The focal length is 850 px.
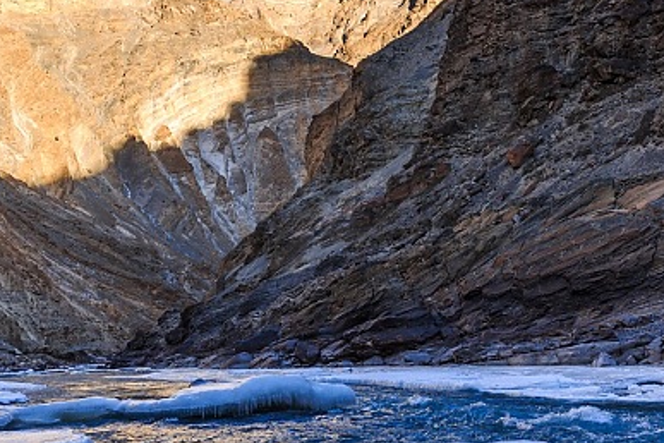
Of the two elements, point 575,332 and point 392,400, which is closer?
point 392,400

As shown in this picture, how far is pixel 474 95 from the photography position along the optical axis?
4902cm

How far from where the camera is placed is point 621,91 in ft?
133

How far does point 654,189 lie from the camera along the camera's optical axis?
3255cm

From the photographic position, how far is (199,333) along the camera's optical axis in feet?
166

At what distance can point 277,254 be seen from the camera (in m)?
55.5

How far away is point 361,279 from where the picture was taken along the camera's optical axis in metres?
41.5

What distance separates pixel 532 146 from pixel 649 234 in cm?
1143

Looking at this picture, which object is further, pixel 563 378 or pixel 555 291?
pixel 555 291

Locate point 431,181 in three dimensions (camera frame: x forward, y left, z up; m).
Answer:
(47.29, -5.42, 2.16)

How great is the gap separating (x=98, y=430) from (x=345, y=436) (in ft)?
18.4

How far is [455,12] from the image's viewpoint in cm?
5592

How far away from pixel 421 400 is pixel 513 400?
2.47 meters

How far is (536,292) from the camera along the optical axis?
32.3 metres

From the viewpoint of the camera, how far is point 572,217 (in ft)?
112

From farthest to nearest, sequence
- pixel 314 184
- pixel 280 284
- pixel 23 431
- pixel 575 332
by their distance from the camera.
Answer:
pixel 314 184 > pixel 280 284 > pixel 575 332 > pixel 23 431

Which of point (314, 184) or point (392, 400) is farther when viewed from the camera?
point (314, 184)

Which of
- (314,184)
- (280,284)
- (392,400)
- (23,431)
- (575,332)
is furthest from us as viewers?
(314,184)

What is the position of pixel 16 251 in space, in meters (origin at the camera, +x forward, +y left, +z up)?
(72.09, 27.21, -2.60)

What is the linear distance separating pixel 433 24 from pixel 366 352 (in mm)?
40626

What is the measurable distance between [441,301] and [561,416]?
20.0 metres

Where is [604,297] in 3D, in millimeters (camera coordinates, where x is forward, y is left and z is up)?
(30827, -9705, -2759)

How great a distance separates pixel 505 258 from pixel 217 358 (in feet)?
53.5
